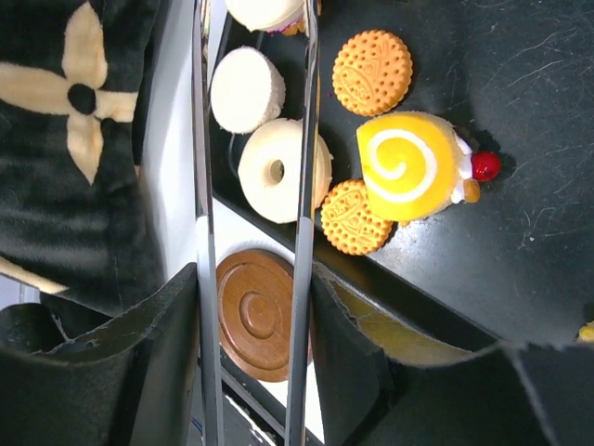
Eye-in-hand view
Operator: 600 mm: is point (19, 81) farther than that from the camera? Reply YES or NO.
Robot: NO
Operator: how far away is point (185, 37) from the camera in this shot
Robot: 343 mm
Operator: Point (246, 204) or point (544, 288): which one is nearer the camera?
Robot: Point (544, 288)
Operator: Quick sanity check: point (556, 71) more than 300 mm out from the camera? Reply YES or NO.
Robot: NO
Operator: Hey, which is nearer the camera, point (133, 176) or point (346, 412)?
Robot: Point (346, 412)
